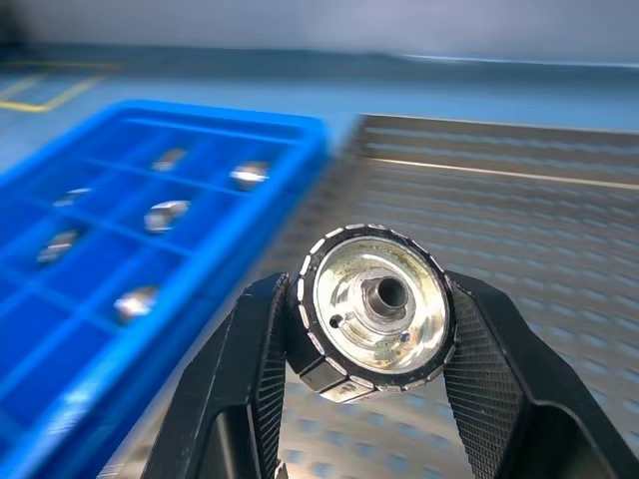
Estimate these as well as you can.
measured depth of the surface at (337, 191)	397 mm
deeper object, the surface at (591, 310) vs the surface at (333, 192)	the surface at (333, 192)
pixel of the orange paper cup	no orange paper cup visible
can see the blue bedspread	no
metal rollers position in the image	(373, 310)
